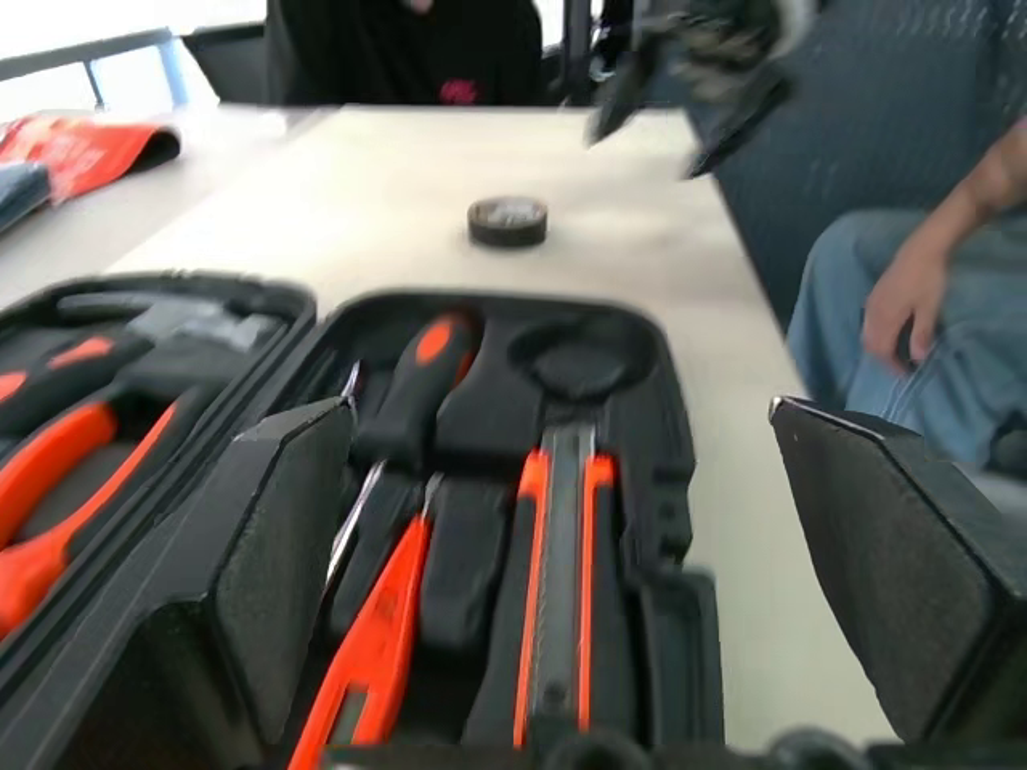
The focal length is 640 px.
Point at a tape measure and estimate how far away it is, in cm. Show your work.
Pixel: (511, 220)
Edges: (469, 222), (546, 222)
Size in the image = 546 - 469 = 77 px
Real size ≈ 4.8 cm
Depth = focal length * real size / size in the image = 640 * 4.8 / 77 = 39.9 cm
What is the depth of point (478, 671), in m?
0.156
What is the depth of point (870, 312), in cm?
75.4
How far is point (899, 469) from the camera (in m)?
0.070
